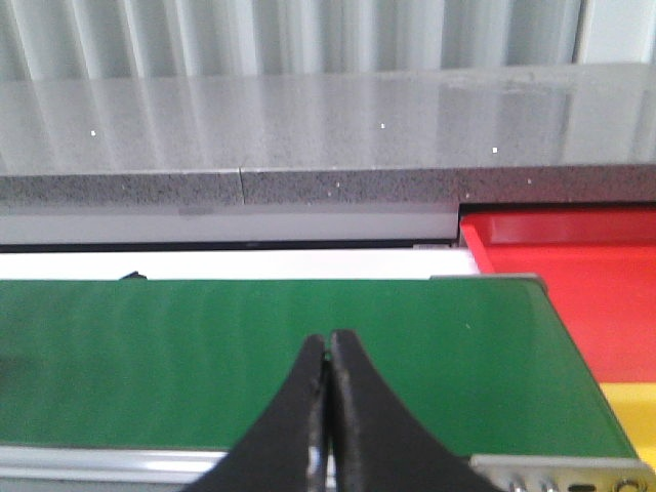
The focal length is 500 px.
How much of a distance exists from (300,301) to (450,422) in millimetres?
131

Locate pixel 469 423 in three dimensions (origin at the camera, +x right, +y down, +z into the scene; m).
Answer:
(0.069, 0.090, 0.242)

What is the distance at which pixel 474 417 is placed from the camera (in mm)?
245

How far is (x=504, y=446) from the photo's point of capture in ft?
0.753

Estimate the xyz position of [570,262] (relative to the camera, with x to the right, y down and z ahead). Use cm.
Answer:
(24.4, 2.9, 50.5)

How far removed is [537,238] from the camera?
52.7 centimetres

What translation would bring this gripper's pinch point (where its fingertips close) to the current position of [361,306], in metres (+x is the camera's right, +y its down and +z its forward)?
(0.021, 0.016, 0.214)

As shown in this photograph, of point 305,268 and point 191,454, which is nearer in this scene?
point 191,454

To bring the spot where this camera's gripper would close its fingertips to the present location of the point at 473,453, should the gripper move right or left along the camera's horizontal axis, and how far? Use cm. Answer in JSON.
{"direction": "right", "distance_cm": 6.3}

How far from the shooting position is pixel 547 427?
237mm

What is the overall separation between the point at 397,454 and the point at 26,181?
57.5 cm

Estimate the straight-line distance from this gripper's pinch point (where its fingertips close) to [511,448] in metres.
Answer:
0.152

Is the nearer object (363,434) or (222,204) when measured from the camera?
(363,434)

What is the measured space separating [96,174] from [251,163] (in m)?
0.160

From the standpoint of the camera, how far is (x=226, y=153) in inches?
22.25

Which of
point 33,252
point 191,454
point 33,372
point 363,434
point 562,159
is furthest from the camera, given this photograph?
point 33,252

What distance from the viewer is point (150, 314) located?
0.334 meters

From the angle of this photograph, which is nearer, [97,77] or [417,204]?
[417,204]

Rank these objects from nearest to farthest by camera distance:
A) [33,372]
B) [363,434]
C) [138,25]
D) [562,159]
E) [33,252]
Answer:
[363,434] → [33,372] → [562,159] → [33,252] → [138,25]

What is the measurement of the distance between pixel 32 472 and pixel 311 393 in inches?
9.16

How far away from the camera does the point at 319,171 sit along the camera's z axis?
507 mm

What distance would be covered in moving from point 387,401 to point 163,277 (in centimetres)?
47.4

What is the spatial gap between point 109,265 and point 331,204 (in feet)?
0.822

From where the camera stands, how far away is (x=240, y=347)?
29.9 centimetres

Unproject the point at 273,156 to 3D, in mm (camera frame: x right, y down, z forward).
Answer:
(-57, -85, 550)

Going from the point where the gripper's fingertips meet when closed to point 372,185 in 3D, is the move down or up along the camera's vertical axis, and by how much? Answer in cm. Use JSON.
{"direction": "up", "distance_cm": 8.1}

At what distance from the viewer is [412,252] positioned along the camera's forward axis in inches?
21.29
